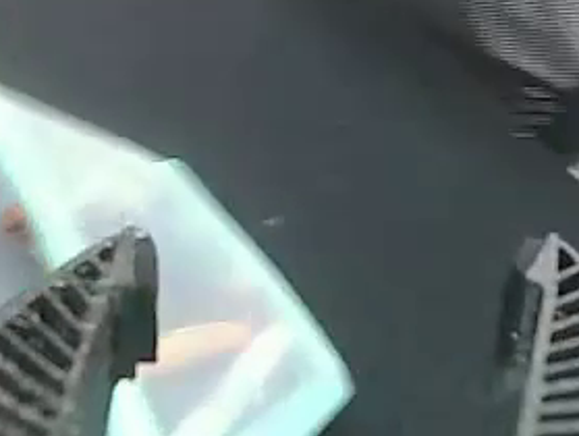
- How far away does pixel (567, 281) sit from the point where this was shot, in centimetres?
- 11.1 centimetres
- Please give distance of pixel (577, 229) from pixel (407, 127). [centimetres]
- 9.4 centimetres
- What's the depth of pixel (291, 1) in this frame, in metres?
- 0.486 metres
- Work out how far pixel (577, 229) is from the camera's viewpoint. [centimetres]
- 45.7 centimetres
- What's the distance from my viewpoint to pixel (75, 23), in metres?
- 0.422 metres
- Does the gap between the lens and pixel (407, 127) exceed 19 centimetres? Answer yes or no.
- Yes
